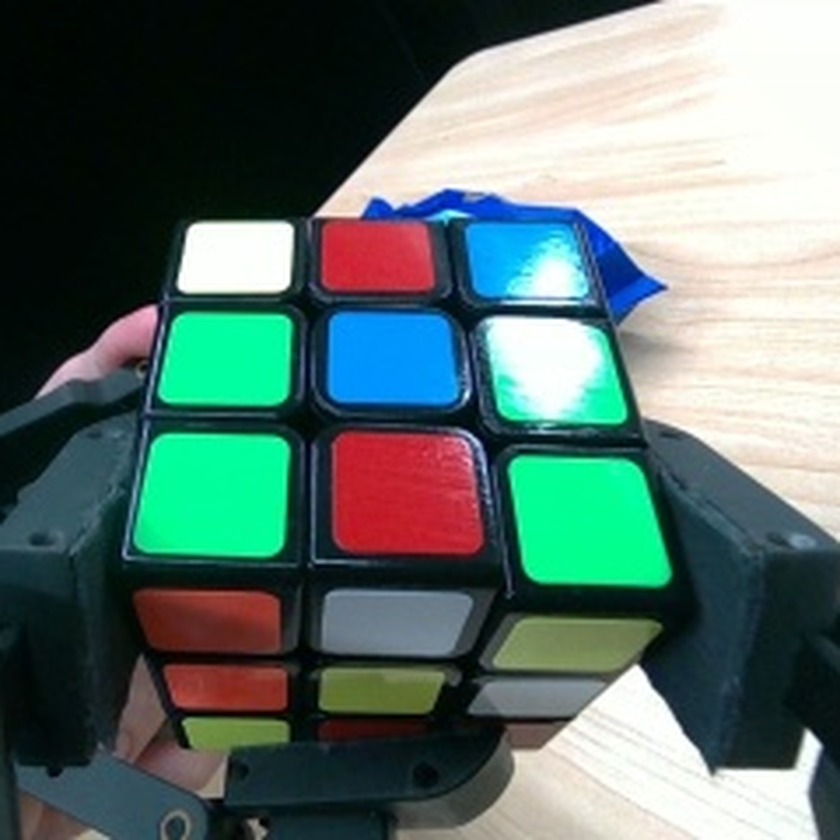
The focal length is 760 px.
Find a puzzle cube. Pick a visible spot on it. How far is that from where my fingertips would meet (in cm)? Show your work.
Where the fingertips would meet: at (372, 464), depth ≈ 11.2 cm
Puzzle cube: at (400, 572), depth ≈ 7.5 cm
Ahead = object depth - fingertip depth = 7.5 - 11.2 = -3.7 cm
Right of the fingertips ≈ 0.0 cm
Down from the fingertips ≈ 0.9 cm
Total distance = √(ahead² + right² + down²) = √((-3.7)² + 0.0² + 0.9²) = 3.8 cm
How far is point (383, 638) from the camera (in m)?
0.084
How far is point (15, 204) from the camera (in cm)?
103.9
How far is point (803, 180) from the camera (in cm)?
31.3
